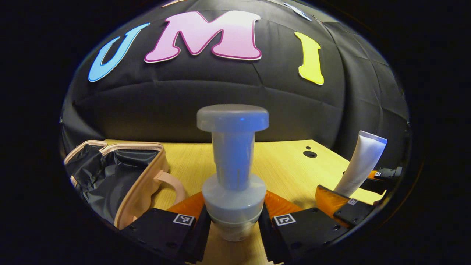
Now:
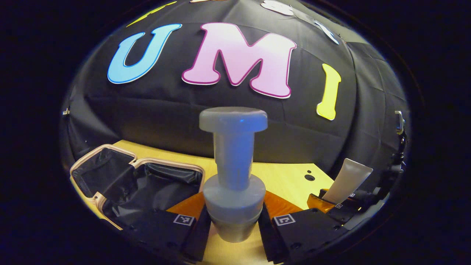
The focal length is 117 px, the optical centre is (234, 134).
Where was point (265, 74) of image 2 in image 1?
[227, 41]
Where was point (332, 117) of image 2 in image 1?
[320, 82]
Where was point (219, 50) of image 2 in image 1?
[179, 31]
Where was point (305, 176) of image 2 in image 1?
[304, 152]
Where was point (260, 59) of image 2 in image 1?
[221, 30]
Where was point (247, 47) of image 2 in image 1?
[207, 23]
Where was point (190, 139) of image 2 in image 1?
[160, 122]
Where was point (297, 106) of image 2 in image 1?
[273, 67]
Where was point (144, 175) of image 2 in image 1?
[113, 163]
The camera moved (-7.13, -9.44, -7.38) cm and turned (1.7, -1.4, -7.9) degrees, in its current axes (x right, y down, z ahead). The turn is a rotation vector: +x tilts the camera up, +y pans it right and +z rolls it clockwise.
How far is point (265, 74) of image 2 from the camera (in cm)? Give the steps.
In image 1: (227, 41)
Lens distortion: too large to triangulate
Estimated depth ~ 33.2 cm
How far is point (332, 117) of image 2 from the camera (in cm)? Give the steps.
In image 1: (320, 82)
Lens distortion: too large to triangulate
Estimated depth ~ 42.6 cm
